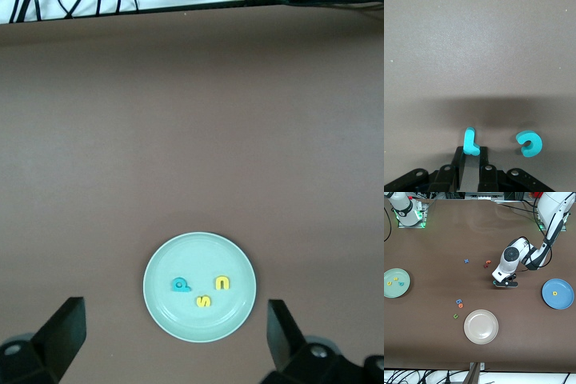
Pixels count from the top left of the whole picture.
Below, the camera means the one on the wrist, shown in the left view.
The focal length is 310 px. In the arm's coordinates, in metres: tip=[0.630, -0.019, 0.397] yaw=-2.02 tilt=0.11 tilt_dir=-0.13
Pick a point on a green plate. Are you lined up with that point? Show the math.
Green plate: at (197, 325)
Where the gripper would land: (199, 223)
Offset right in the image ≈ -0.005 m
Offset up in the image ≈ -0.185 m
Image right, in the arm's axes = (cos(yaw), sin(yaw)) = (cos(-2.02), sin(-2.02)) = (-0.434, -0.901)
Image up, in the arm's axes = (-sin(yaw), cos(yaw)) = (0.901, -0.434)
Move = offset right × image right + offset up × image up = -0.005 × (-0.434, -0.901) + (-0.185) × (0.901, -0.434) = (-0.165, 0.085) m
New position = tip + move = (0.630, -0.019) + (-0.165, 0.085) = (0.465, 0.066) m
Length of the move = √((-0.165)² + 0.085²) = 0.186 m
Lined up (within 0.02 m)? 0.186 ≥ 0.02, so no
